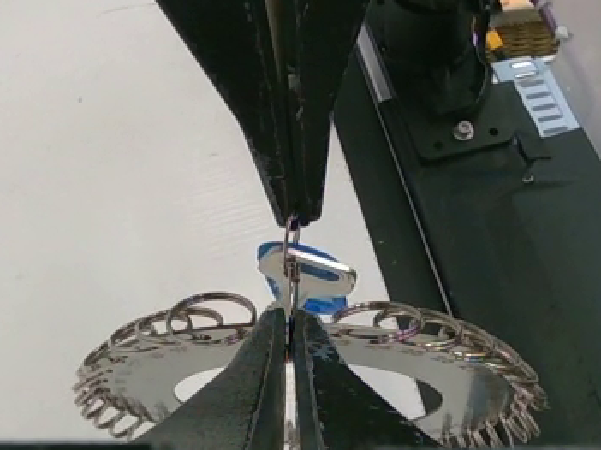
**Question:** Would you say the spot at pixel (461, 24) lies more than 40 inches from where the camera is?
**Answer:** no

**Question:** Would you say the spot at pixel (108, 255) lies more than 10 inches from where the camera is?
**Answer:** yes

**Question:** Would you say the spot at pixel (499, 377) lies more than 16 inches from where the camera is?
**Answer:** no

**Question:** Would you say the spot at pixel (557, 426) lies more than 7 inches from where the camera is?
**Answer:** yes

